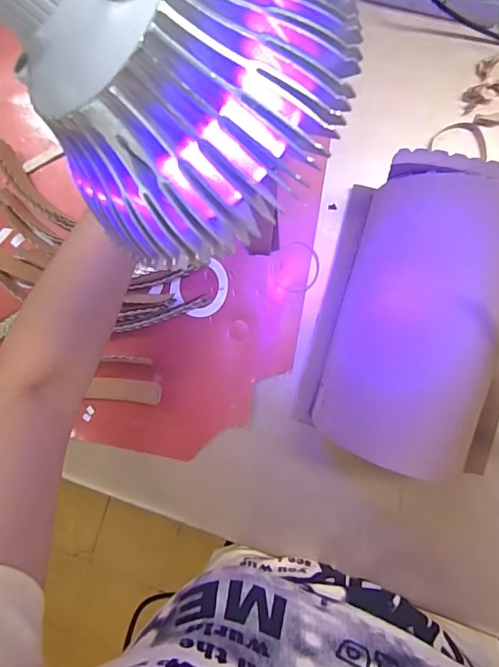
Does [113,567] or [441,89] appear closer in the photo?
[441,89]

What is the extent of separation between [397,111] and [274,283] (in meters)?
0.18

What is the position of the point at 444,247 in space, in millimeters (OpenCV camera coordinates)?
(119, -53, 275)

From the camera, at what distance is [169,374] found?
1.384 feet

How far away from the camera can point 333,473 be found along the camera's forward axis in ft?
1.32

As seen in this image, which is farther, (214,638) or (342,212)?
(342,212)

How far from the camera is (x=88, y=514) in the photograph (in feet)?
4.00

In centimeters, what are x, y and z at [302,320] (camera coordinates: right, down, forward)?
(4.7, -1.2, 40.3)

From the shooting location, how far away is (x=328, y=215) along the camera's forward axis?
39.8cm

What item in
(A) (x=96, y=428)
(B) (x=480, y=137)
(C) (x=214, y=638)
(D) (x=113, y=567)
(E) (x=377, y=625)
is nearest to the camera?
(C) (x=214, y=638)

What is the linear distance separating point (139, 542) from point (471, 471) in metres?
1.07

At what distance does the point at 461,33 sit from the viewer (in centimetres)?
37.3

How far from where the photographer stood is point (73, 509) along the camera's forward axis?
47.78 inches

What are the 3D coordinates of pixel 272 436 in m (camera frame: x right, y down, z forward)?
(0.020, 0.090, 0.406)

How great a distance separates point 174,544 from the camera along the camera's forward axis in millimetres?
1224

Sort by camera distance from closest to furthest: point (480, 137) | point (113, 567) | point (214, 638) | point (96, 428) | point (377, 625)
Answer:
point (214, 638)
point (377, 625)
point (480, 137)
point (96, 428)
point (113, 567)

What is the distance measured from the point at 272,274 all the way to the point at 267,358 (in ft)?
0.24

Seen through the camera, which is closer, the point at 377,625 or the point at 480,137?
the point at 377,625

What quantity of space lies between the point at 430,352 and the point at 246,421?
183 millimetres

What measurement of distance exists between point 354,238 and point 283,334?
0.10 metres

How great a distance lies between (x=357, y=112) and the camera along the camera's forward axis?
0.39m

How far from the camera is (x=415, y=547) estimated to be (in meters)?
0.39

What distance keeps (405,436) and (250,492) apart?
0.578 feet
